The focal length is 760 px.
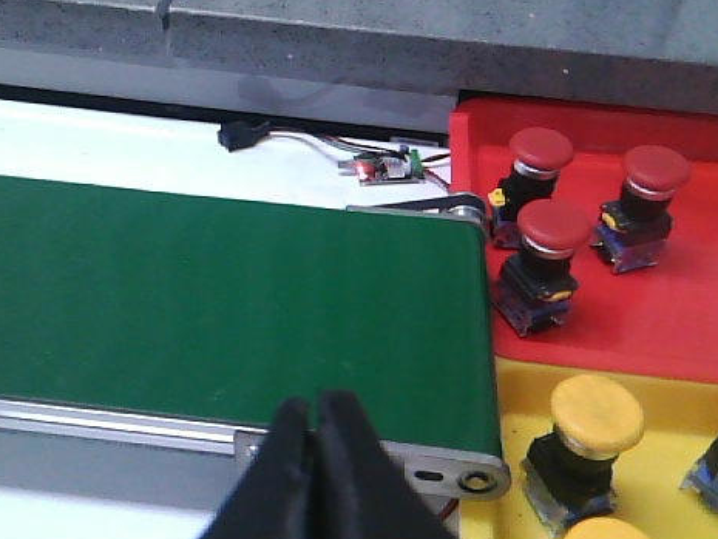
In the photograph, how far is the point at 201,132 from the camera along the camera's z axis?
0.594 metres

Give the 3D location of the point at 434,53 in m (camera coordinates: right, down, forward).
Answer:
(0.053, -0.153, 0.539)

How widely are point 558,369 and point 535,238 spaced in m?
0.069

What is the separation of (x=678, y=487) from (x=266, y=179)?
0.327m

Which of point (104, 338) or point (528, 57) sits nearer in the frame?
point (104, 338)

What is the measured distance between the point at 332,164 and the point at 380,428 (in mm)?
295

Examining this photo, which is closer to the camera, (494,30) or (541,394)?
(541,394)

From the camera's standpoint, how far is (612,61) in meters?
0.530

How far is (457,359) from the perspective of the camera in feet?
1.150

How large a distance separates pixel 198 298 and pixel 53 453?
0.109 meters

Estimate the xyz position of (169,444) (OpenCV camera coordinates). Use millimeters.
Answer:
(-81, 74, 321)

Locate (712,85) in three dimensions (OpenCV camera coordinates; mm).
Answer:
(239, -125, 535)

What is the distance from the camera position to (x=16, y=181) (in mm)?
418

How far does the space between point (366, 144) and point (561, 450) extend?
12.73 inches

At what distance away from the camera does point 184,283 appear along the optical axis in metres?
0.371

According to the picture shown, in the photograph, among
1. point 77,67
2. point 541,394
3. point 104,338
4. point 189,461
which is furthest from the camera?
point 77,67

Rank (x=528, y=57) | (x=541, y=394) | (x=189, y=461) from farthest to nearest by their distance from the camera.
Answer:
(x=528, y=57) > (x=541, y=394) > (x=189, y=461)

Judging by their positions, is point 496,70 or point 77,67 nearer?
point 496,70

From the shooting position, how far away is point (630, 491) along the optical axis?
38.6 cm

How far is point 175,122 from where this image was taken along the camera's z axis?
1.970 feet

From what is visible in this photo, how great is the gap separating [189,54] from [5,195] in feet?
0.660

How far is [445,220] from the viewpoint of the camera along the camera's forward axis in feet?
1.379

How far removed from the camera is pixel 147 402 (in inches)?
12.57
